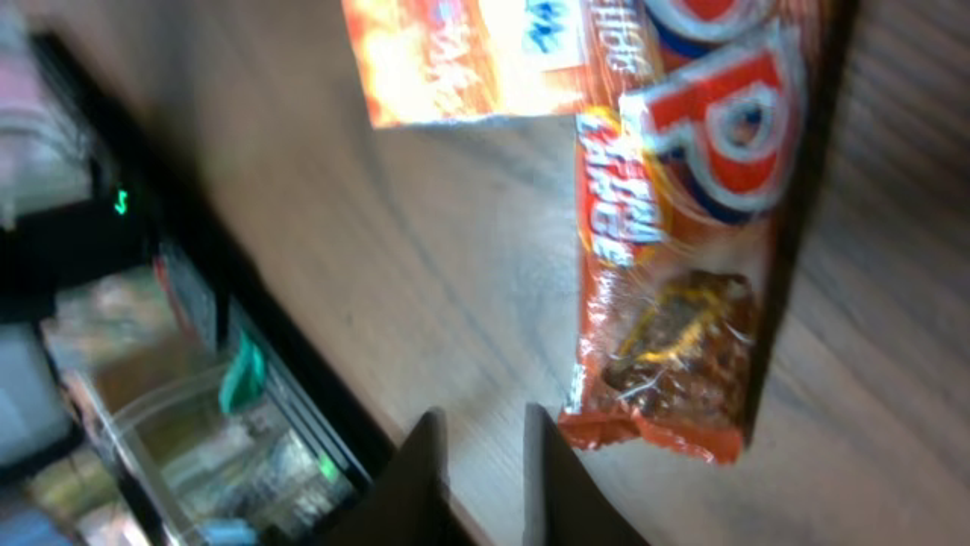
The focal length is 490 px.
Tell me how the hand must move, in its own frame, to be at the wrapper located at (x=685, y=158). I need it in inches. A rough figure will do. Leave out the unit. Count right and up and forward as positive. 1, 2, 1
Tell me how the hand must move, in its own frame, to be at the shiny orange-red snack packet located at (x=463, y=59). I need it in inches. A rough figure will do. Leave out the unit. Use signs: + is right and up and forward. 0, 3, 2
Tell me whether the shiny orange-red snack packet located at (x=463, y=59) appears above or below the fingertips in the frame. above
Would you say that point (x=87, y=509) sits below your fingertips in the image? yes
